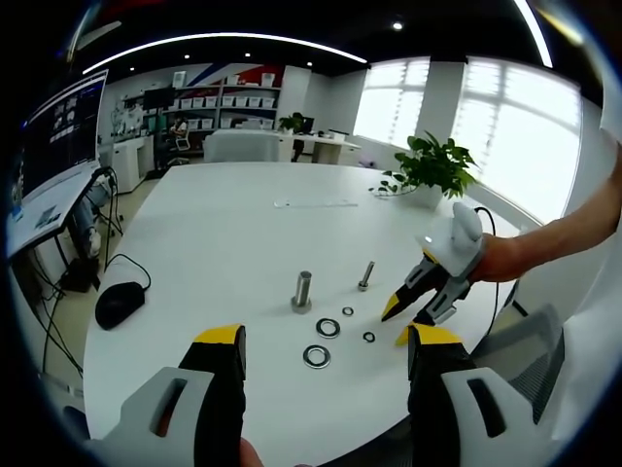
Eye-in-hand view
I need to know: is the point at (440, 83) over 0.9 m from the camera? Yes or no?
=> yes
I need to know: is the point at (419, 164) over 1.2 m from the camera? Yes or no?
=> no
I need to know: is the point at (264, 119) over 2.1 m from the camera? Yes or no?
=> yes
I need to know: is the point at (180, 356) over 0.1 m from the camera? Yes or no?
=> yes
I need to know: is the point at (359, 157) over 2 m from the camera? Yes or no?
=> yes
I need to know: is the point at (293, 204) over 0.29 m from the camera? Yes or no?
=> yes
